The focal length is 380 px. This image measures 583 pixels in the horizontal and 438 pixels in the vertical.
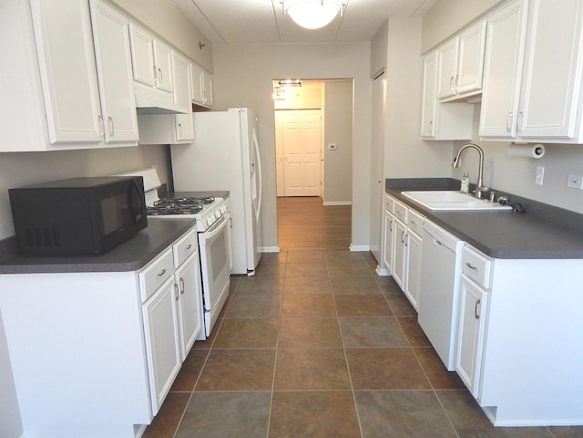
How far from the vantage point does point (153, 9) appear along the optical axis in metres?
2.72

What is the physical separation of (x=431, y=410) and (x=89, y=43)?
8.50ft

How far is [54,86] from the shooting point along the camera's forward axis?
5.28 ft

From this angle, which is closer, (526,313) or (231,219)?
(526,313)

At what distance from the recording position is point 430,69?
3477 mm

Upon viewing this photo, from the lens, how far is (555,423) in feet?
6.29

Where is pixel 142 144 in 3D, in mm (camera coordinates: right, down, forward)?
(-1235, -616, 3168)

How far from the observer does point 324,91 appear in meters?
7.79

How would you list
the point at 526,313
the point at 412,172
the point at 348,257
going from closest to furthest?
the point at 526,313
the point at 412,172
the point at 348,257

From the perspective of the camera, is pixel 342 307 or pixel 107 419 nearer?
pixel 107 419

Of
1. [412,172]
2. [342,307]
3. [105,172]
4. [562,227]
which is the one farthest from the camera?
[412,172]

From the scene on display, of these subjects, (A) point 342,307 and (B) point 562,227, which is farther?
(A) point 342,307

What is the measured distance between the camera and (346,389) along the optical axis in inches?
88.0

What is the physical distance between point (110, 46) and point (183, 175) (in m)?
1.80

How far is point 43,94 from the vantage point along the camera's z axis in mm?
1569

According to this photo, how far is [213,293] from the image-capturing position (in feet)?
9.72

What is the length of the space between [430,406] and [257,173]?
286 centimetres

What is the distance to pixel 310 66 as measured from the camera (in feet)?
14.9

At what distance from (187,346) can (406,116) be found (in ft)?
9.58

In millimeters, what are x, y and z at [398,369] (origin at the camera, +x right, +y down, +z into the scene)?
(675, 945, 2410)

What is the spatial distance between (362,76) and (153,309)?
375cm

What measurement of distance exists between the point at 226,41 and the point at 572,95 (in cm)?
365

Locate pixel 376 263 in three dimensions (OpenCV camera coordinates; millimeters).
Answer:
(983, 510, 4410)
